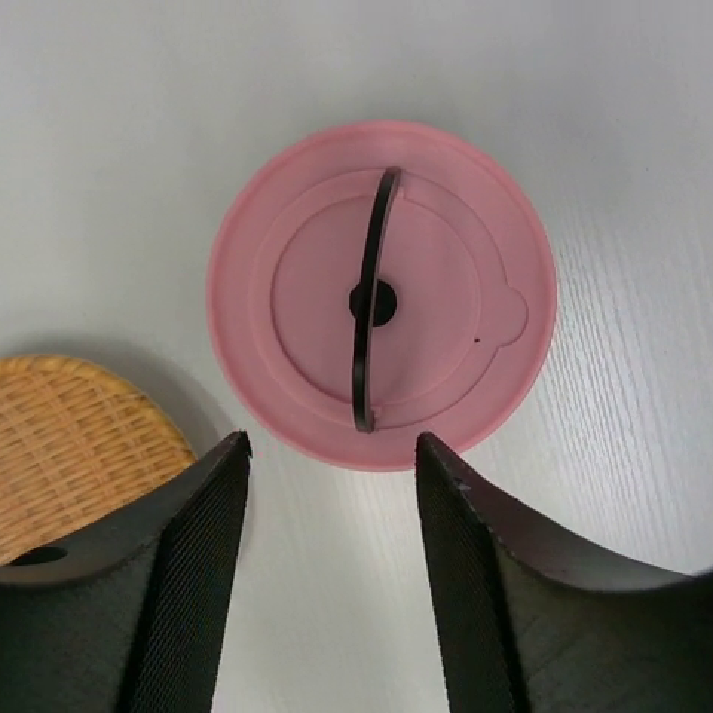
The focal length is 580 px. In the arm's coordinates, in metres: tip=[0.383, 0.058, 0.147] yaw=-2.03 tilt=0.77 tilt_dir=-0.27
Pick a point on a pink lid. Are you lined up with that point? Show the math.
Pink lid: pixel (493, 281)
Going straight down, the gripper lands at: (354, 405)
Gap right in the picture ≈ 0.046 m
Gap up in the picture ≈ 0.043 m
Picture right, in the arm's axes = (cos(yaw), sin(yaw)) = (cos(-2.03), sin(-2.03)) = (-0.443, -0.896)
Picture up, in the arm's axes = (-sin(yaw), cos(yaw)) = (0.896, -0.443)
Move = gap right × picture right + gap up × picture up = 0.046 × (-0.443, -0.896) + 0.043 × (0.896, -0.443) = (0.018, -0.060) m
Goal = tip + move = (0.383, 0.058) + (0.018, -0.060) = (0.401, -0.002) m
Distance to move = √(0.018² + (-0.060)²) = 0.063 m
Lined up (within 0.02 m)? 0.063 ≥ 0.02, so no
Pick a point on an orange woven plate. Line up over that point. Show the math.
Orange woven plate: pixel (37, 444)
Going straight down, the gripper lands at: (354, 405)
Gap right in the picture ≈ -0.175 m
Gap up in the picture ≈ -0.042 m
Picture right, in the arm's axes = (cos(yaw), sin(yaw)) = (cos(-2.03), sin(-2.03)) = (-0.443, -0.896)
Picture up, in the arm's axes = (-sin(yaw), cos(yaw)) = (0.896, -0.443)
Move = gap right × picture right + gap up × picture up = -0.175 × (-0.443, -0.896) + (-0.042) × (0.896, -0.443) = (0.040, 0.175) m
Goal = tip + move = (0.383, 0.058) + (0.040, 0.175) = (0.423, 0.233) m
Distance to move = √(0.040² + 0.175²) = 0.180 m
Lined up before moving (within 0.02 m)? 0.180 ≥ 0.02, so no
